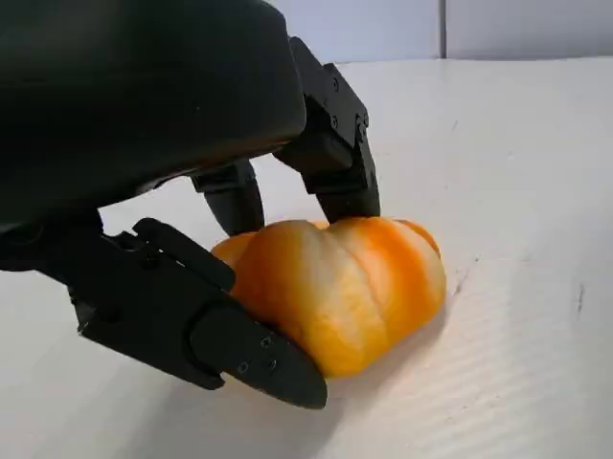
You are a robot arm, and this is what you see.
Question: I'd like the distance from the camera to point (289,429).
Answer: Approx. 5.5 inches

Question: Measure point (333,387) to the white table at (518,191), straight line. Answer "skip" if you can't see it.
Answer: Approx. 6.3 inches

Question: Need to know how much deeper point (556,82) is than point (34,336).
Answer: Approx. 4.5 inches

